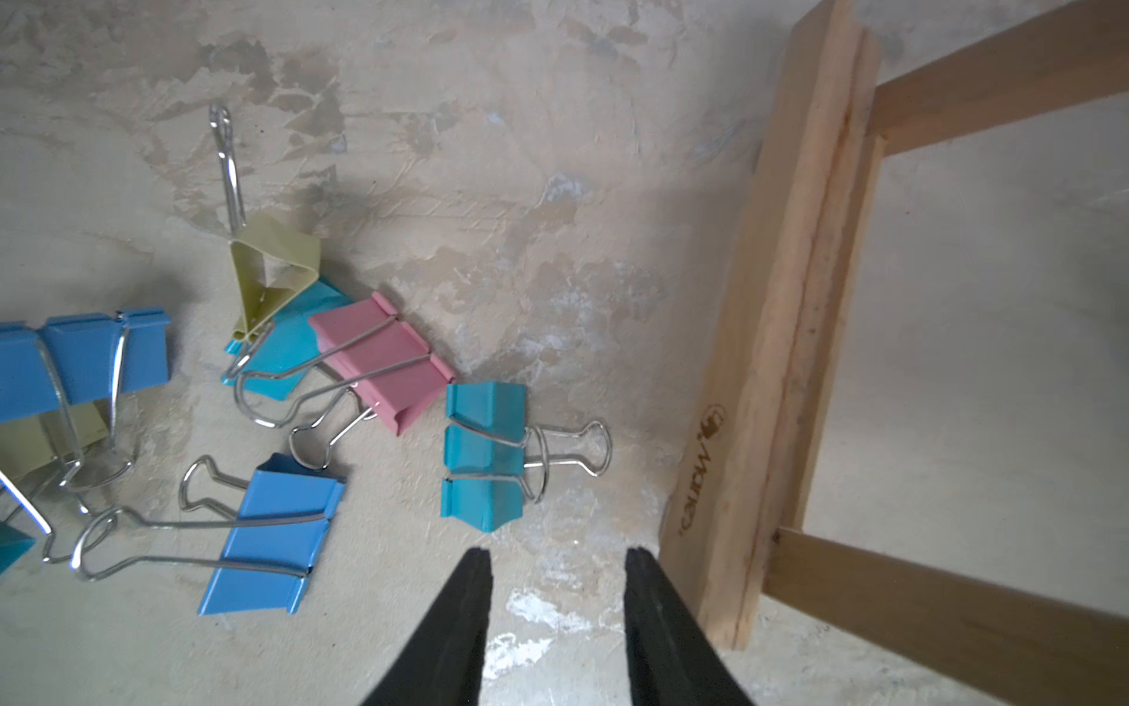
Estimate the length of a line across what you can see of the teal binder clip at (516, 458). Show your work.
Real span ~ 7.0 cm
Endpoints: (444, 454), (609, 464)
Span in pixels = sqrt((609 - 444)**2 + (464 - 454)**2) = 165 px
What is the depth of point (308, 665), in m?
0.164
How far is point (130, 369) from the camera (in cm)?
16.6
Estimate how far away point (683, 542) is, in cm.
11.5
